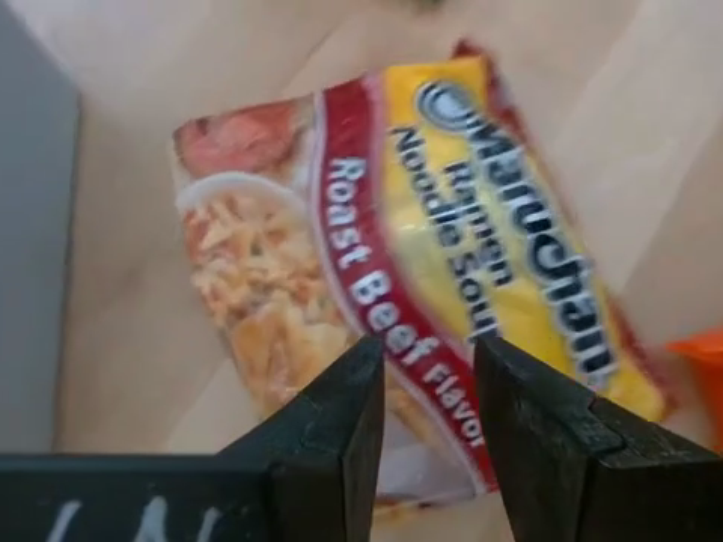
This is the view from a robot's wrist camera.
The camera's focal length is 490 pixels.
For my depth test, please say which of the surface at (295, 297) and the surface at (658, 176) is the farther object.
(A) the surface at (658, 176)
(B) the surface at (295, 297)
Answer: (A) the surface at (658, 176)
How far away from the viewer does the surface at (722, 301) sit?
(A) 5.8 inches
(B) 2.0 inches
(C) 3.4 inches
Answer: (A) 5.8 inches
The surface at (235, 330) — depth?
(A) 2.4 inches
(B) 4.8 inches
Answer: (B) 4.8 inches
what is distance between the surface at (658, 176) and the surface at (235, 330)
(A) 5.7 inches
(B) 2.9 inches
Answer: (A) 5.7 inches
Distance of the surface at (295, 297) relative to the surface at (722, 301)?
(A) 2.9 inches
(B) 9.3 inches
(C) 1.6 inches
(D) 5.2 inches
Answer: (D) 5.2 inches
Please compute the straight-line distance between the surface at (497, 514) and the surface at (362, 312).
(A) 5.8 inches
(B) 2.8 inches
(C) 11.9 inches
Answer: (B) 2.8 inches
